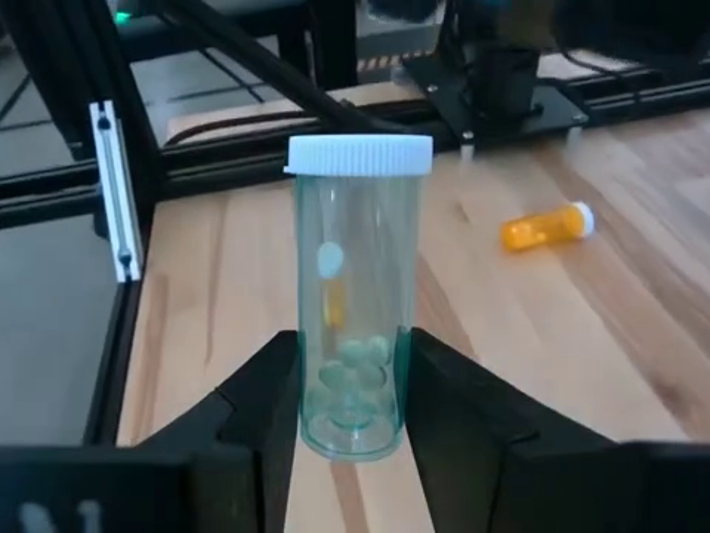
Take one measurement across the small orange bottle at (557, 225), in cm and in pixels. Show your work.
True size ≈ 6.7 cm
Opposite edges: (501, 242), (592, 216)
Apparent size = sqrt((592 - 501)^2 + (242 - 216)^2) = 95 px
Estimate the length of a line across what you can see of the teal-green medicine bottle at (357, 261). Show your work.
True size ≈ 6.3 cm
Opposite edges: (357, 135), (357, 461)
Apparent size = 461 - 135 = 326 px
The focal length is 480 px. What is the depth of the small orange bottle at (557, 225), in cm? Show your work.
Depth = focal length * true size / apparent size = 480 * 6.7 / 95 = 33.9 cm
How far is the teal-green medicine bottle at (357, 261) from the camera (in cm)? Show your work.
Depth = focal length * true size / apparent size = 480 * 6.3 / 326 = 9.3 cm
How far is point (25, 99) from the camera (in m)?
2.793
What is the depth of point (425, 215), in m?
0.412
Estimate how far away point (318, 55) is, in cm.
77.9
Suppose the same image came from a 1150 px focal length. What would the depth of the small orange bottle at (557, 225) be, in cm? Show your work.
Depth = focal length * true size / apparent size = 1150 * 6.7 / 95 = 81.1 cm
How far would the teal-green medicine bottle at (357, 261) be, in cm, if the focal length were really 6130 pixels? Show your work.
Depth = focal length * true size / apparent size = 6130 * 6.3 / 326 = 118.5 cm
